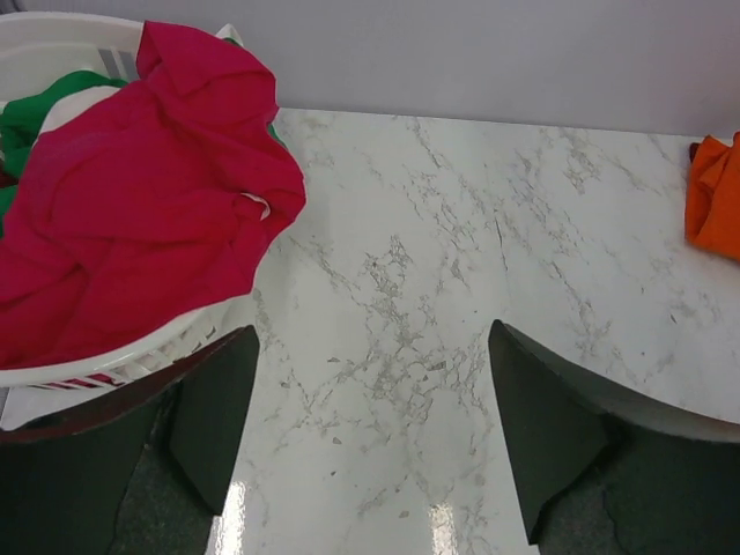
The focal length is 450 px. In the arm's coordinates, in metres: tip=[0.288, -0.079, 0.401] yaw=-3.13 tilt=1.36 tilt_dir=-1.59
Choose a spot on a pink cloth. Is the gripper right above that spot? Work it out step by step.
Pink cloth: pixel (134, 230)
Spot straight below the gripper: (323, 458)
Error right in the picture: about -0.183 m
Error up in the picture: about 0.172 m
Picture right, in the arm's axes = (cos(yaw), sin(yaw)) = (cos(-3.13), sin(-3.13)) = (-1.000, -0.012)
Picture up, in the arm's axes = (-sin(yaw), cos(yaw)) = (0.012, -1.000)
Move = error right * picture right + error up * picture up = -0.183 * (-1.000, -0.012) + 0.172 * (0.012, -1.000) = (0.185, -0.170) m
Target = tip + move = (0.288, -0.079) + (0.185, -0.170) = (0.473, -0.249) m
Length of the move = sqrt(0.185^2 + (-0.170)^2) = 0.251 m
Lined up (within 0.02 m)? 0.251 >= 0.02, so no
